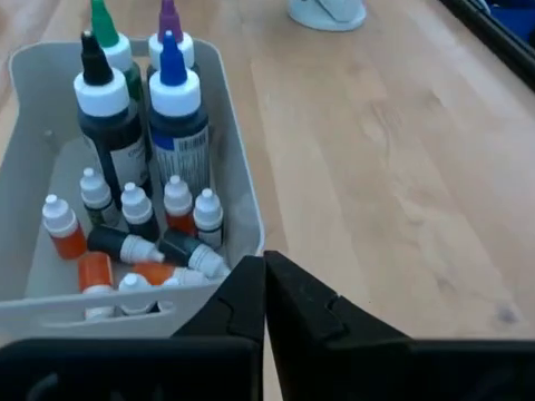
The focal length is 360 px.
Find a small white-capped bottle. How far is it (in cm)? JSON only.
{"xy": [207, 205], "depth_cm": 20.6}
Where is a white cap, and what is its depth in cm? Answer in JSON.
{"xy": [59, 215], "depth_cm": 20.0}
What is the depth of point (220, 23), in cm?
44.6
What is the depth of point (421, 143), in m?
0.319
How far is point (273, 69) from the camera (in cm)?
38.4
